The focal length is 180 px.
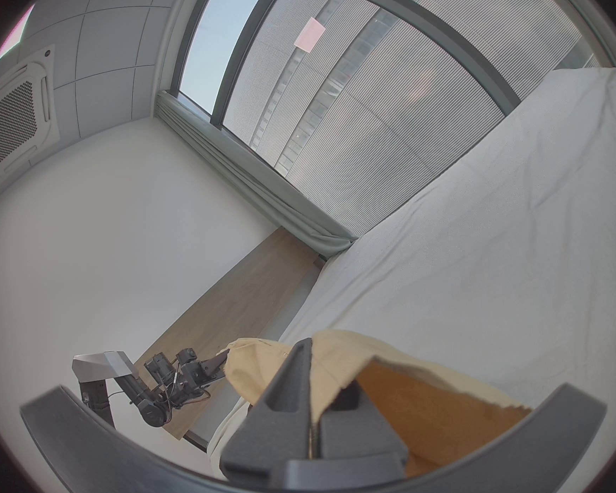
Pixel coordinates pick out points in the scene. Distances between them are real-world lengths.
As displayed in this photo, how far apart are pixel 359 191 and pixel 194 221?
1.173m

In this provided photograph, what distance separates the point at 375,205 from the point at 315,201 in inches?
17.71

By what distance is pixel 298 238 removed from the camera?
138.1 cm

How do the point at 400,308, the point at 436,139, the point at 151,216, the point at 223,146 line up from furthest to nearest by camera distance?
the point at 223,146 → the point at 151,216 → the point at 436,139 → the point at 400,308

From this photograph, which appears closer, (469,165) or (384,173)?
(469,165)

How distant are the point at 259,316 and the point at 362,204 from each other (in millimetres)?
976

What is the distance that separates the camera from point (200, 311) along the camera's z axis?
34.61 inches

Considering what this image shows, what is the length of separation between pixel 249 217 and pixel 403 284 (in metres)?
1.293

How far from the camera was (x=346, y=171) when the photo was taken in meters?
1.150

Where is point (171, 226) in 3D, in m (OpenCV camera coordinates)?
(-0.934, -0.135, 1.076)

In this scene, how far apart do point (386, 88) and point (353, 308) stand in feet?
3.761

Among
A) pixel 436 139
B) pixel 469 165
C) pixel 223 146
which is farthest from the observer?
pixel 223 146

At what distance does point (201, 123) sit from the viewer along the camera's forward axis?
126.0cm

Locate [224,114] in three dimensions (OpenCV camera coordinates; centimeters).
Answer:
(-75.0, -116.2, 132.2)

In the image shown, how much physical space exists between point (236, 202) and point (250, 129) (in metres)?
0.616

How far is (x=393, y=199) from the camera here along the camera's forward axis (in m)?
1.097

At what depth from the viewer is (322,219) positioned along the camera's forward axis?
1.301 metres

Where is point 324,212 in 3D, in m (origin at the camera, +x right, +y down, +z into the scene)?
(0.114, -0.238, 1.282)

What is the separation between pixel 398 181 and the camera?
102.6 centimetres

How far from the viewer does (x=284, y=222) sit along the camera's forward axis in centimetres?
137.2

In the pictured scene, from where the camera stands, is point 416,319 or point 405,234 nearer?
point 416,319

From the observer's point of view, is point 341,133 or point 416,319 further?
point 341,133

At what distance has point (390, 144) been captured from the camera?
0.937 meters
